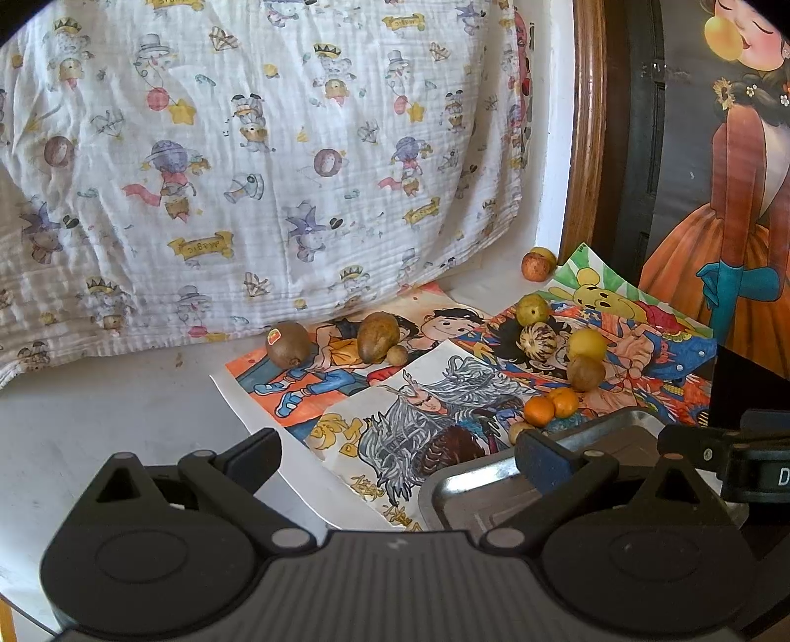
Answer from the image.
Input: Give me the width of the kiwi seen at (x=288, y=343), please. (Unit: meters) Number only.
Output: 0.057
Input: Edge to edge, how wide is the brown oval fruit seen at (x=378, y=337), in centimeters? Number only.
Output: 4.8
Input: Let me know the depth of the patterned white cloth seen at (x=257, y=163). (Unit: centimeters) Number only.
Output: 34.0
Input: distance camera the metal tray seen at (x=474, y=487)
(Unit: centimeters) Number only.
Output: 29.5
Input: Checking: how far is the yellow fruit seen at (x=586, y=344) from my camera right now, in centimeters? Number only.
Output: 44.1
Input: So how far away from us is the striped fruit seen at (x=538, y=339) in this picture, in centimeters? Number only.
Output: 45.7
